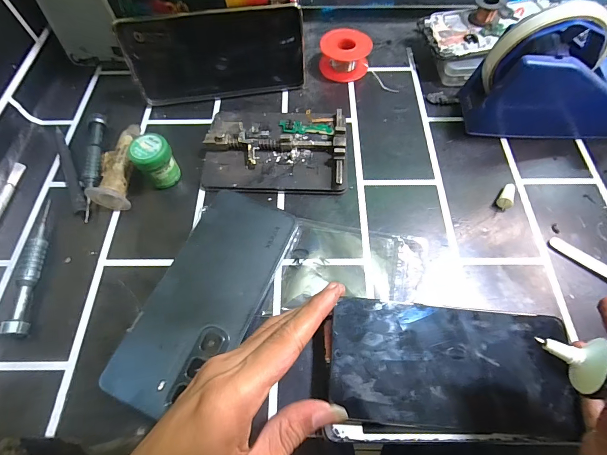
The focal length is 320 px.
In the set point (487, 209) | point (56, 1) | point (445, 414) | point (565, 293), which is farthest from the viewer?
point (56, 1)

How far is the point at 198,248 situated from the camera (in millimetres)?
251

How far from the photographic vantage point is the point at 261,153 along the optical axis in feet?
0.963

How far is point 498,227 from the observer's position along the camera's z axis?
0.267m

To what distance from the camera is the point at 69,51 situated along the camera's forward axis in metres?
0.356

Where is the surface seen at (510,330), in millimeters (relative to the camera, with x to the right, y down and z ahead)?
(139, 69, 216)

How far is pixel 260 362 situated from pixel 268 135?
0.696 feet

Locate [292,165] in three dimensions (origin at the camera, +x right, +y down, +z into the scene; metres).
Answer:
(-0.010, -0.056, 0.291)

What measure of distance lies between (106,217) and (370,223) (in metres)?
0.227

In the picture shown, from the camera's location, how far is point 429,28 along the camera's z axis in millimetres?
346

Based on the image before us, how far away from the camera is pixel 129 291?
0.245 meters

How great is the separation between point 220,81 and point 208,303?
26.4 cm

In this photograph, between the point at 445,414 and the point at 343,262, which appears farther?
the point at 343,262

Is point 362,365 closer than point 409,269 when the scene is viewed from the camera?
Yes

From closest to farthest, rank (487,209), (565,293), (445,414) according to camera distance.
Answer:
(445,414)
(565,293)
(487,209)

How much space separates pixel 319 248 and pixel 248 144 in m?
0.113

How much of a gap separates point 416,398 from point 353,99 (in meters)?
0.277

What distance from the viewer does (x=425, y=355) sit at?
20.5cm

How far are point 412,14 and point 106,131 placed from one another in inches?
14.69

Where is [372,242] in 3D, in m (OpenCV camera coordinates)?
(0.056, 0.012, 0.262)

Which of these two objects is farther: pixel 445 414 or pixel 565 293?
pixel 565 293

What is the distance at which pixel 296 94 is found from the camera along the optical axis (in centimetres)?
34.1

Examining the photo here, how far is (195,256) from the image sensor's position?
0.247m
